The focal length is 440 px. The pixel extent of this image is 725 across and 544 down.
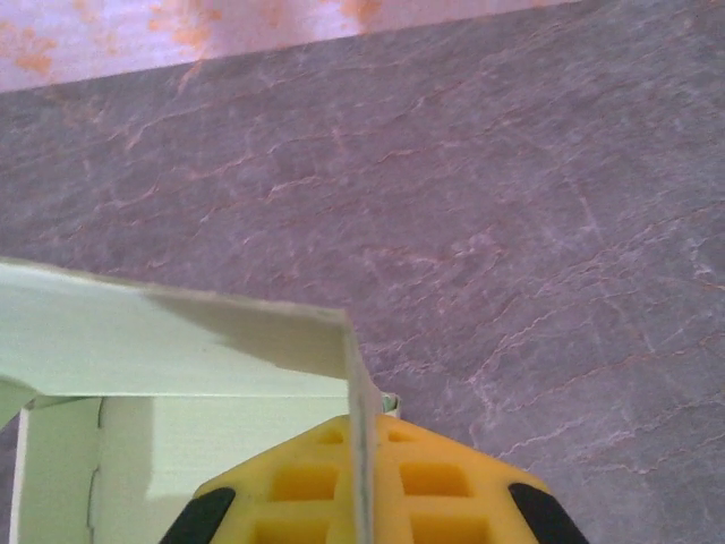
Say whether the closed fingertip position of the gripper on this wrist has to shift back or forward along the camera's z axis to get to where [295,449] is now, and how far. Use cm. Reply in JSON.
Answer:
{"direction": "back", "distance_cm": 1.8}

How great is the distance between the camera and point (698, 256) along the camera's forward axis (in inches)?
9.79

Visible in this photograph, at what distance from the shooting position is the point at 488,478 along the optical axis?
0.07 m

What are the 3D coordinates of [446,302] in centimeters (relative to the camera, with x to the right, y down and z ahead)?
(4.6, 1.9, 25.7)

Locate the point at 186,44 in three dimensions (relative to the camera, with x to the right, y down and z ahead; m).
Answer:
(-0.154, -0.190, 0.374)

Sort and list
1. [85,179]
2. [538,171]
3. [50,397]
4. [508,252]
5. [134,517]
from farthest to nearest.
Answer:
1. [85,179]
2. [538,171]
3. [508,252]
4. [134,517]
5. [50,397]

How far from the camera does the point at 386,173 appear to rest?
0.997 ft

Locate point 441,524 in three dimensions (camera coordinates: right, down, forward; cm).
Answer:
(1.0, 3.4, 5.9)

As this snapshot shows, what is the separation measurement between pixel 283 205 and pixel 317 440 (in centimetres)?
24.1

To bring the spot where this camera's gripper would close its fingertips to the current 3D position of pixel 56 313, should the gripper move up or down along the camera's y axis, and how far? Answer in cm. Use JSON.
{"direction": "up", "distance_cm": 2.6}

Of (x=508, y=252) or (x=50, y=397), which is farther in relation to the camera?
(x=508, y=252)

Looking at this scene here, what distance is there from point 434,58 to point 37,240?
1.076ft

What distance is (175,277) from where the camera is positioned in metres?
0.29

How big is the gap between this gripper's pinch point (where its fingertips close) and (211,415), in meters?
0.15

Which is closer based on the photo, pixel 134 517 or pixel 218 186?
pixel 134 517

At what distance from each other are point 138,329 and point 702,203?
0.31 metres

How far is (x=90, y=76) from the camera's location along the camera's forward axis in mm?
395

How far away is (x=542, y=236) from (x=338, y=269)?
0.13 m

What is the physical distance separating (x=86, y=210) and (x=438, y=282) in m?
0.26

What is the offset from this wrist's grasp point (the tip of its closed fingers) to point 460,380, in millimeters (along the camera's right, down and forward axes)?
(49, 25, 143)

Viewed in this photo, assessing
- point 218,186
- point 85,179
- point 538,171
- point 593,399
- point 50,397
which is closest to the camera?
point 50,397

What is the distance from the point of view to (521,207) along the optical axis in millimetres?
278

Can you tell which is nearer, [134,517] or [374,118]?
[134,517]

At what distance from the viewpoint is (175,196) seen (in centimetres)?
32.0

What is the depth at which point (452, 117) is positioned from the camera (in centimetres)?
31.9

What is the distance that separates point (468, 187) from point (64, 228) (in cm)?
29.0

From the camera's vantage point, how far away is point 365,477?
6.6 cm
